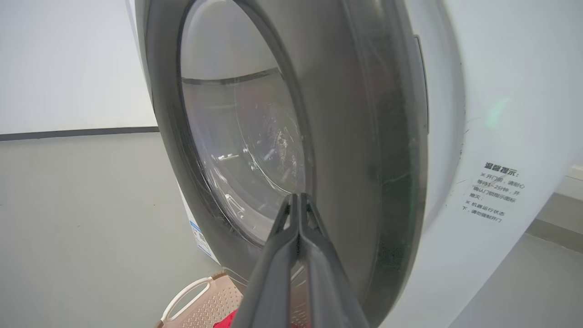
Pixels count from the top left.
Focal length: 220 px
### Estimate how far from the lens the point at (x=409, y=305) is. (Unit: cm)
about 29 centimetres

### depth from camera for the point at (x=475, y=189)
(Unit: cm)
about 21 centimetres

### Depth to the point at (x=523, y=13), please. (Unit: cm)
about 14 centimetres

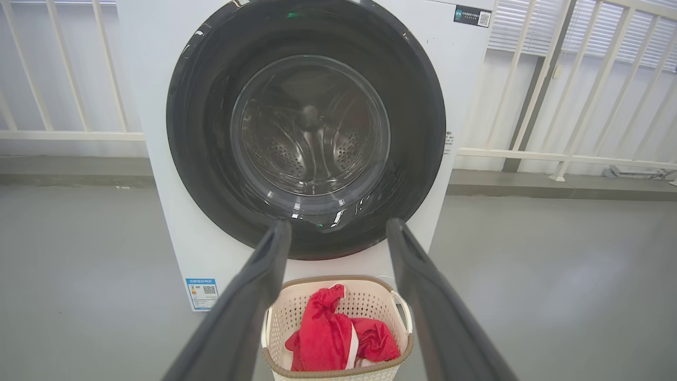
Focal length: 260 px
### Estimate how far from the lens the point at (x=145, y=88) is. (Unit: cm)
about 43 centimetres

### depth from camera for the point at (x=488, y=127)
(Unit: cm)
about 164 centimetres

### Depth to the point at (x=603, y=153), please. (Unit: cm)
about 170 centimetres

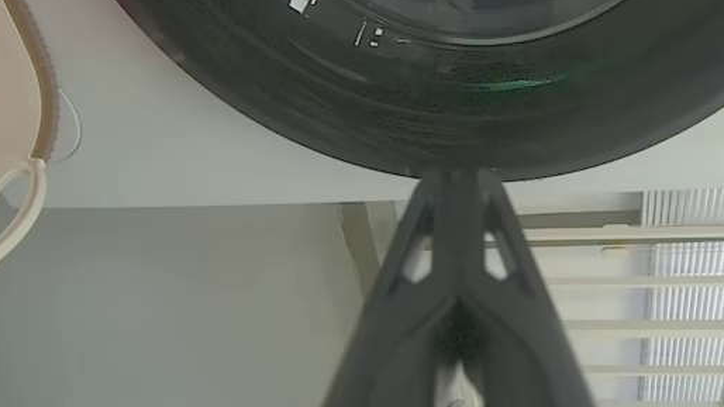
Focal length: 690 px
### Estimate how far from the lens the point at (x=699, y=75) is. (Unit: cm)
about 43 centimetres

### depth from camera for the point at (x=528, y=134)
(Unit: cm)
about 48 centimetres

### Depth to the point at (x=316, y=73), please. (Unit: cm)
about 48 centimetres

